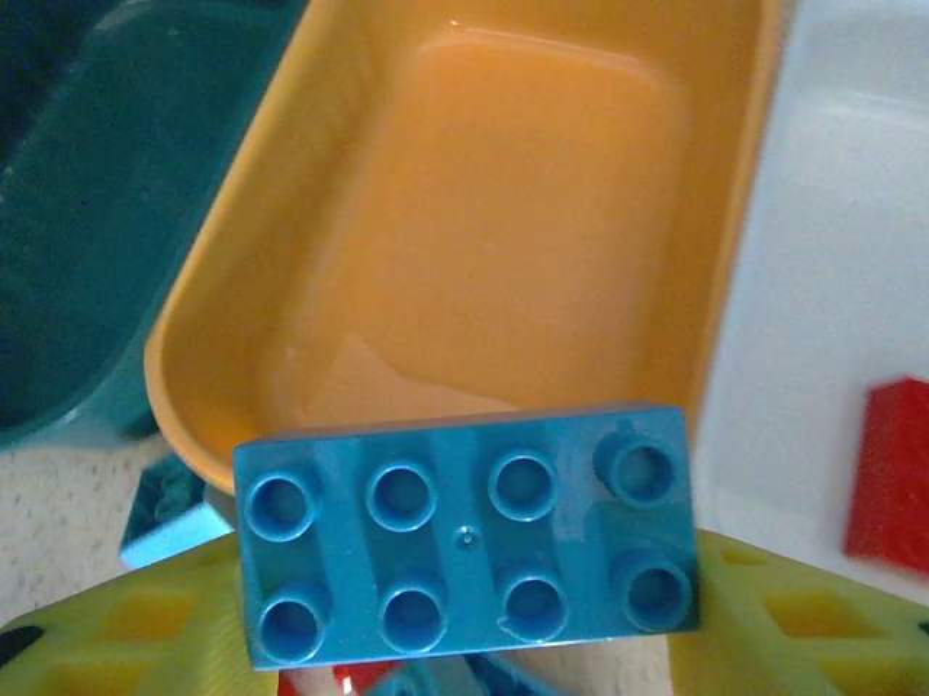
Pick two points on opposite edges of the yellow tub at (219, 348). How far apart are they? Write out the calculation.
Physical size ≈ 16.4 cm
Edges: (193, 246), (735, 246)
Size in pixels = 735 − 193 = 542 px
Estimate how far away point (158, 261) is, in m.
0.25
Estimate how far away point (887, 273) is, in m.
0.23
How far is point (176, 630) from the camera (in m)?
0.07
